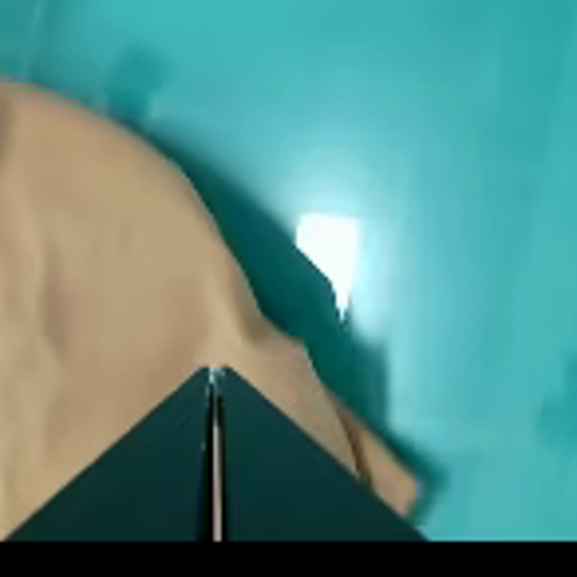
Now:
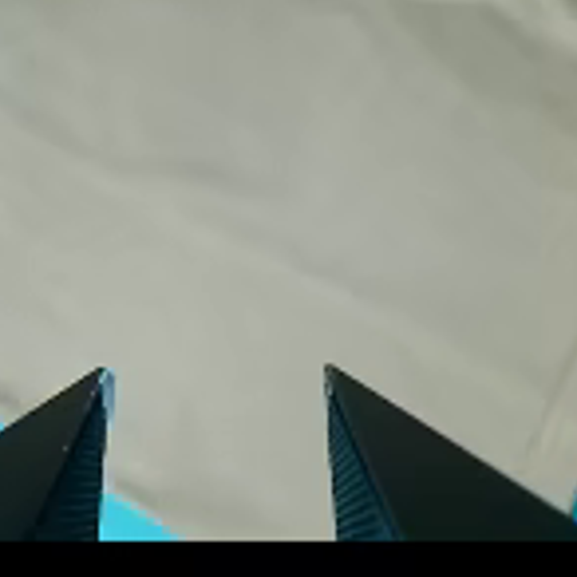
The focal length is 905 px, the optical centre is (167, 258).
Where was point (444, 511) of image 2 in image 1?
on the gripper
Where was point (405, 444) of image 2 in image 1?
on the gripper
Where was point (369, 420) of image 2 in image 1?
on the gripper
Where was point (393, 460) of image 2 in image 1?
on the gripper
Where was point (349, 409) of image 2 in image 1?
on the gripper
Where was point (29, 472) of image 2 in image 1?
on the gripper
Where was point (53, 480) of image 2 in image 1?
on the gripper
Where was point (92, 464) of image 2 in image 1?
on the gripper
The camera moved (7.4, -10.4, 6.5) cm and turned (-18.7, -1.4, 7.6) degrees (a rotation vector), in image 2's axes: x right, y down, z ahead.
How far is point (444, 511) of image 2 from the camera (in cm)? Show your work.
Match in image 1: it moves with the camera, so can't triangulate
Depth by eye: about 11.3 cm
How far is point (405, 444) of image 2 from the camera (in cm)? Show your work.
Match in image 1: it moves with the camera, so can't triangulate
Depth by eye: about 13.3 cm
